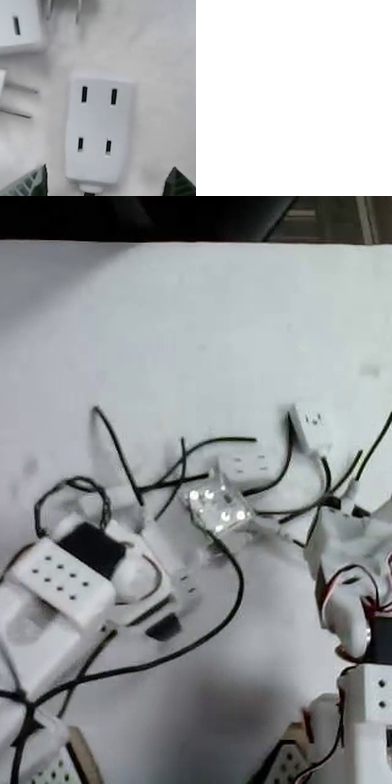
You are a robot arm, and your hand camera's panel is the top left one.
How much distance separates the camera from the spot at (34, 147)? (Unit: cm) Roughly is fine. The camera is 14cm from the spot at (34, 147).
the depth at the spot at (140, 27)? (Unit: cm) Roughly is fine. Somewhere near 13cm.
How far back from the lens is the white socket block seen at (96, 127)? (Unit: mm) It's about 135mm away.
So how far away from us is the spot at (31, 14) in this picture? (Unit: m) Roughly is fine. It's 0.12m away.
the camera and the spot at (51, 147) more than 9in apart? No.
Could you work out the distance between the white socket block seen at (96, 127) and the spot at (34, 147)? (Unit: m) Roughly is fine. Approximately 0.03m.
